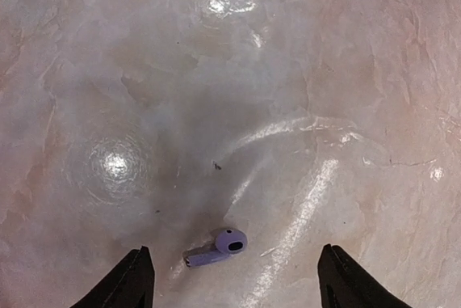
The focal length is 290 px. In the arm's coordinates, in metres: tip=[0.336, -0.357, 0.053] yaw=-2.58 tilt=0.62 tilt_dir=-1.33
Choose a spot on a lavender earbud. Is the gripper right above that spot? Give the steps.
Lavender earbud: at (232, 240)
Going straight down, the gripper lands at: (218, 236)
Error right in the picture ≈ 0.006 m
Error up in the picture ≈ -0.003 m
Picture right, in the arm's axes = (cos(yaw), sin(yaw)) = (cos(-2.58), sin(-2.58)) = (-0.846, -0.533)
Picture up, in the arm's axes = (-sin(yaw), cos(yaw)) = (0.533, -0.846)
Move = error right · picture right + error up · picture up = 0.006 · (-0.846, -0.533) + (-0.003) · (0.533, -0.846) = (-0.007, -0.001) m
New position = tip + move = (0.336, -0.357) + (-0.007, -0.001) = (0.329, -0.358) m
Length of the move = √((-0.007)² + (-0.001)²) = 0.007 m
Lined up (within 0.02 m)? 0.007 < 0.02, so yes
